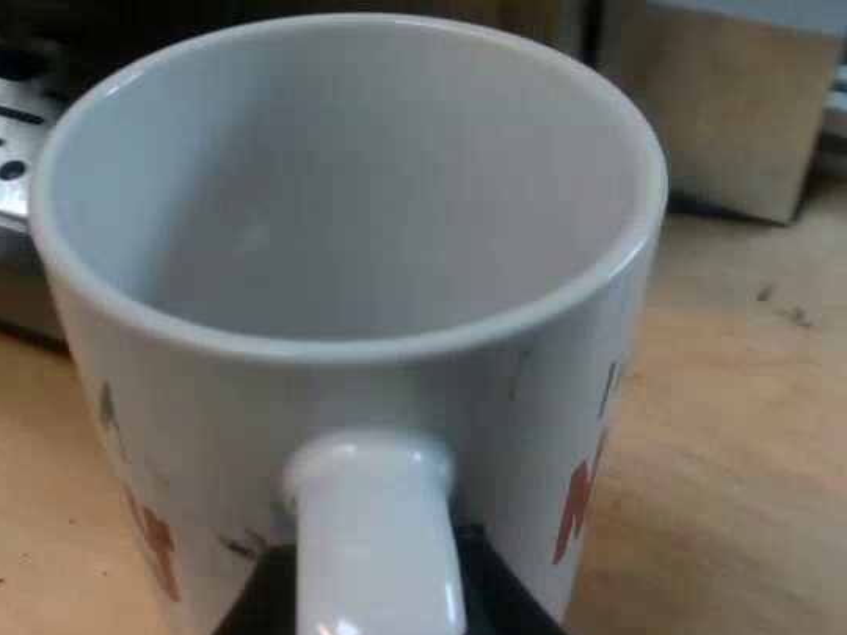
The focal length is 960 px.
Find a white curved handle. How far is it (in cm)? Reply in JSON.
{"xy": [381, 623], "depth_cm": 8.7}
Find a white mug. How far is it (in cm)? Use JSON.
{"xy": [347, 246], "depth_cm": 17.5}
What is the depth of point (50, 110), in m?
0.35
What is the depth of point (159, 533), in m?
0.14
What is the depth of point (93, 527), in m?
0.31
